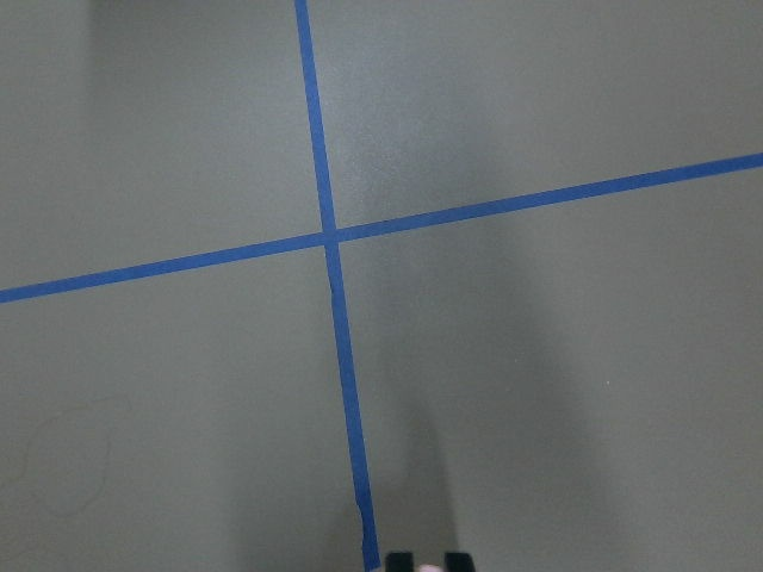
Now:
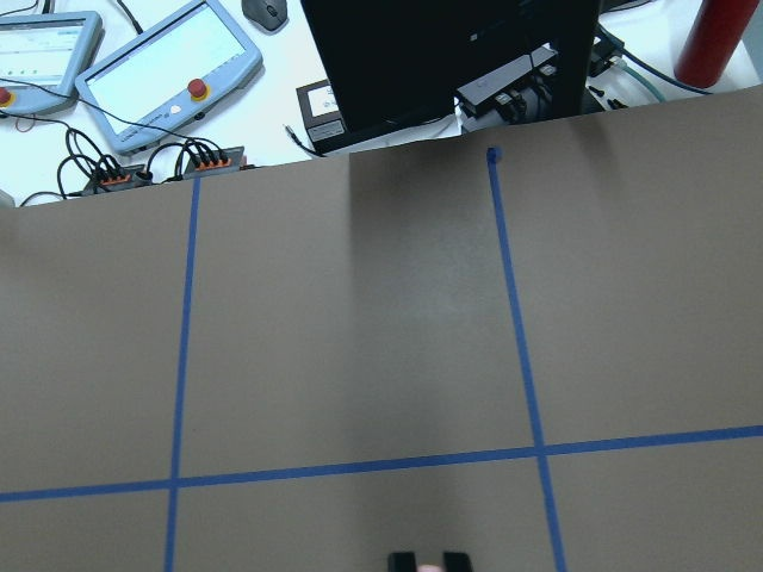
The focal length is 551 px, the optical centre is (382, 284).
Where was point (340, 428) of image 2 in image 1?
[61, 235]
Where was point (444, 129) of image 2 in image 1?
out of view
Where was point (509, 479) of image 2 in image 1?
[289, 277]
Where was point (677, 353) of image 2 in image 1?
[520, 97]
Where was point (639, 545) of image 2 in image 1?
[460, 344]
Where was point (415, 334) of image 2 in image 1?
[172, 104]
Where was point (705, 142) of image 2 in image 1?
out of view
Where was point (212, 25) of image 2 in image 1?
out of view
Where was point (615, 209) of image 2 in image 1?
out of view
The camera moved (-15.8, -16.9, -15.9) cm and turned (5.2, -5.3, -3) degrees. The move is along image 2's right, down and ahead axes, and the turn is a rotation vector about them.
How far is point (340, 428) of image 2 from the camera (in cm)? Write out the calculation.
Same point in image 1: (61, 235)
Lens distortion: small
Corrected for the turn = (61, 235) rotated by (-5.2, 5.3, 3) degrees = (129, 272)
Parallax in x = 129 − 340 = -211 px
Pixels from centre = 129 − 382 = -253 px
Depth = (focal length × move right − pixels from centre × move ahead) / parallax = (551 × (-15.8) − (-253) × (-15.9)) / (-211) = (-8705.8 − 4022.7) / (-211) = -12728.5 / (-211) = 60.3 cm
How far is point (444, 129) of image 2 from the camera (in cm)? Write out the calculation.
Same point in image 1: out of view, so can't triangulate
Depth by eye ≈ 84.6 cm
